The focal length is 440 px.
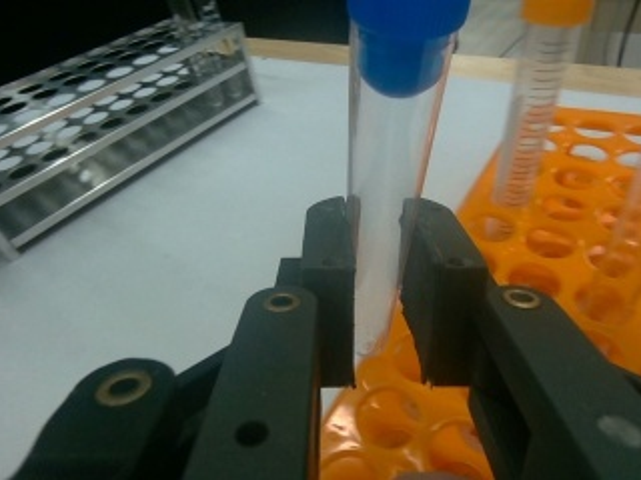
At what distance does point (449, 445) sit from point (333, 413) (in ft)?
0.11

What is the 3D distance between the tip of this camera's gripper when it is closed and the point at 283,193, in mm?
200

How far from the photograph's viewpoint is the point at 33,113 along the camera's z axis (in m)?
0.30

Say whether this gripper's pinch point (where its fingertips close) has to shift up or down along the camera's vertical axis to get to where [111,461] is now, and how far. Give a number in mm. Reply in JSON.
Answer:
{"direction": "down", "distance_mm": 18}

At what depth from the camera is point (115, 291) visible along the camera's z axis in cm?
26.2

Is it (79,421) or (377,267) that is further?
(377,267)

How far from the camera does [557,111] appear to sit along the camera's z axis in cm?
23.1

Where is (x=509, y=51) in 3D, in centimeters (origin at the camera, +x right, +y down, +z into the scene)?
(93.3, -93.3, 208.4)

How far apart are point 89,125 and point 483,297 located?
1.090ft

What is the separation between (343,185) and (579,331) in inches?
9.46

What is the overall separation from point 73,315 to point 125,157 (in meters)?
0.14

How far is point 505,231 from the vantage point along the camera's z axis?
6.86 inches

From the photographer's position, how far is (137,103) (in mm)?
346

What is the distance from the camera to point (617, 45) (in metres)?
1.25

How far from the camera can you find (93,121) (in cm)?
32.9

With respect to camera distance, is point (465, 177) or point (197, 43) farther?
point (197, 43)

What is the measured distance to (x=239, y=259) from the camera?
0.26 meters

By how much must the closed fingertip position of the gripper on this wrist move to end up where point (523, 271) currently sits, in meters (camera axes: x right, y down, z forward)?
(0.060, 0.005, 0.044)

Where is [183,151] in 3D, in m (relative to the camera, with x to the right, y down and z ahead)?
(-0.115, -0.075, 0.374)

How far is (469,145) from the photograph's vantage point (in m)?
0.31

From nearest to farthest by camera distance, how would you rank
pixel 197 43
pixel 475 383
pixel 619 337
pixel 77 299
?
pixel 475 383
pixel 619 337
pixel 77 299
pixel 197 43

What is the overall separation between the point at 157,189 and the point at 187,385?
296 millimetres

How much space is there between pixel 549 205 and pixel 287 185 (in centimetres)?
17.9

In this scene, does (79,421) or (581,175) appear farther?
(581,175)

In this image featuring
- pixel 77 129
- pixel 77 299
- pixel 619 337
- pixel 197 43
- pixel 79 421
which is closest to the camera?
pixel 79 421

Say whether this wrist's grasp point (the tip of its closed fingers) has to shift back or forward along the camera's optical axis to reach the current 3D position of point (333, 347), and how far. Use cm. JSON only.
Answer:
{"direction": "back", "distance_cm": 3.1}

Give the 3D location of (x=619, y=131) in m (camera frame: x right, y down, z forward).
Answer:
(0.148, -0.054, 0.206)
